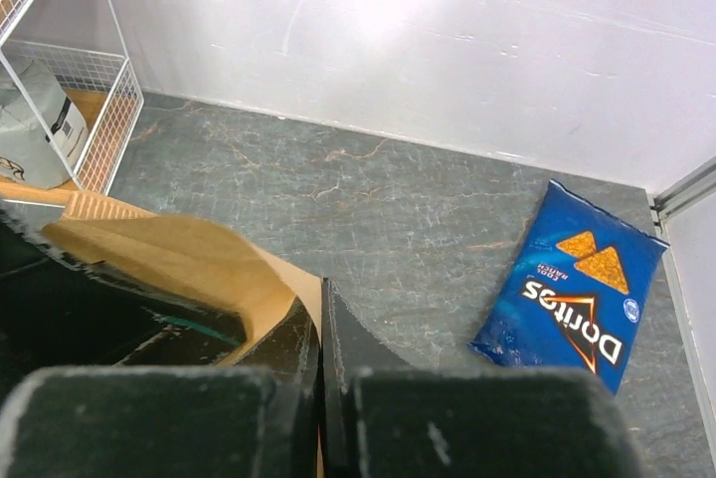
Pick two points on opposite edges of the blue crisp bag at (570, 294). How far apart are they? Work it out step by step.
Actual span: about 16.5 cm
Edges: (513, 266), (637, 327)
Apparent span = sqrt((637 - 513)^2 + (327 - 266)^2) = 138 px
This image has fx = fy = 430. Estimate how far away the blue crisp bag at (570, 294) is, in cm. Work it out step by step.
Depth = focal length * actual span / apparent span = 430 * 16.5 / 138 = 51.4 cm
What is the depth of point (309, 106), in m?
0.64
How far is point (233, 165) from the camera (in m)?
0.61
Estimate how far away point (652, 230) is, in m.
0.64
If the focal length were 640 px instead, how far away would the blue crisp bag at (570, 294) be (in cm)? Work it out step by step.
Depth = focal length * actual span / apparent span = 640 * 16.5 / 138 = 76.5 cm
